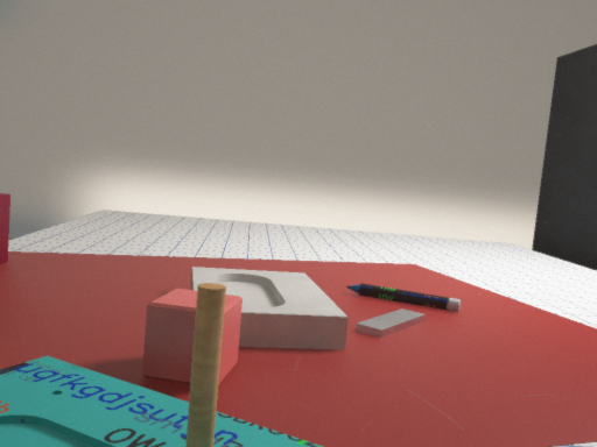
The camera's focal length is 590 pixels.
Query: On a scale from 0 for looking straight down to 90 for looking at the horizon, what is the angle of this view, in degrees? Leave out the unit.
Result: 84
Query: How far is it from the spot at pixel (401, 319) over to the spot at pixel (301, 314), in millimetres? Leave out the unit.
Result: 100
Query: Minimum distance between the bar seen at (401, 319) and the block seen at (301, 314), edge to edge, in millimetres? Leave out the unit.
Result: 18
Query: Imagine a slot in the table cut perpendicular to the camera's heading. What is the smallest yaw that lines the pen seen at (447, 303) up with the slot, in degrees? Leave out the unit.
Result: 22
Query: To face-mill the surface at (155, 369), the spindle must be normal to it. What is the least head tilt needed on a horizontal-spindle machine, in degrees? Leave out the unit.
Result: 0
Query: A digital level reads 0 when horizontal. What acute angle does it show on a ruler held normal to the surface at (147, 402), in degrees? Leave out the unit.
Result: 90
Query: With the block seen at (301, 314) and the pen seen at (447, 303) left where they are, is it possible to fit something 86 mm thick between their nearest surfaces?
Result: no
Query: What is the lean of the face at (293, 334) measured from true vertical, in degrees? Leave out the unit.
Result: 0
